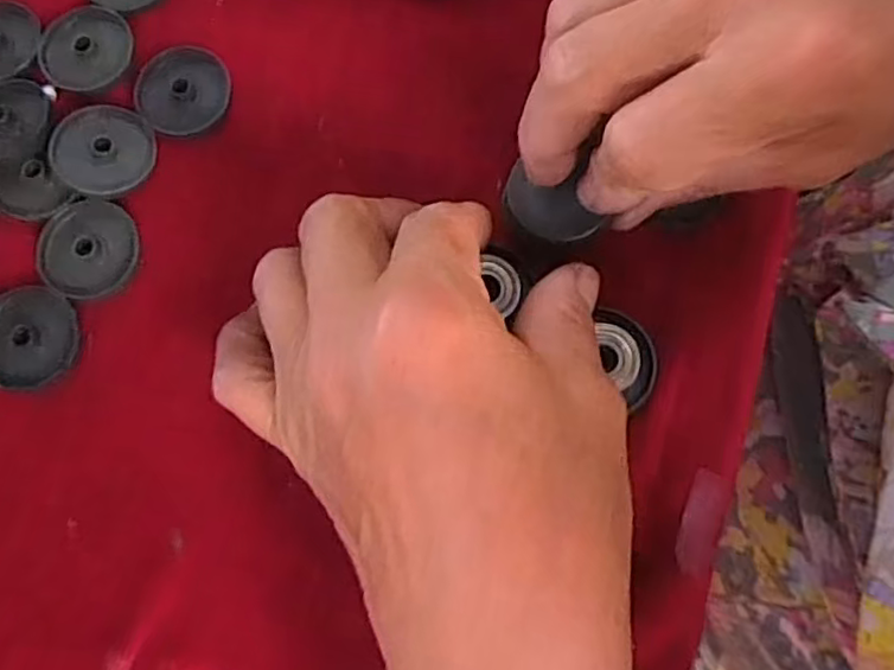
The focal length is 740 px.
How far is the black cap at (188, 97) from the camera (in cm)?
26.2
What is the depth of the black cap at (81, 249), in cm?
24.7
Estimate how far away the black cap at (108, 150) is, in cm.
25.5
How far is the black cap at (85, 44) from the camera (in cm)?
26.6
